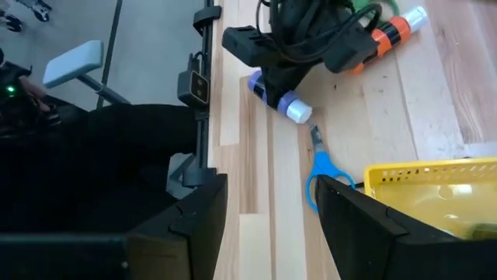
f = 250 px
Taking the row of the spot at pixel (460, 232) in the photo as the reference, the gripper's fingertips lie above it.
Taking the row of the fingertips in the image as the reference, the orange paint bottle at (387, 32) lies above it.
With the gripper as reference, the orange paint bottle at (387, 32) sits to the right.
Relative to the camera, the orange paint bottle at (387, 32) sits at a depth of 301 millimetres.
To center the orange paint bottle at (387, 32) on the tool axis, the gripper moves 157 millimetres right and 73 millimetres up.
